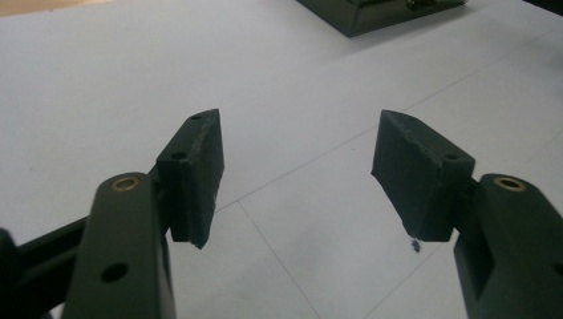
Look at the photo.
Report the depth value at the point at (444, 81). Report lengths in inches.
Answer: 11.2 in
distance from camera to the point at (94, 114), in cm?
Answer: 21.2 cm
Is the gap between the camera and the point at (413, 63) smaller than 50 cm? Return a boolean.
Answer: True
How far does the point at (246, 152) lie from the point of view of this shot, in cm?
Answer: 20.5 cm
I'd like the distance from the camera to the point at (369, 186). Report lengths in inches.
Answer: 7.7 in
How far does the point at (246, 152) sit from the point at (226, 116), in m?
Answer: 0.039 m
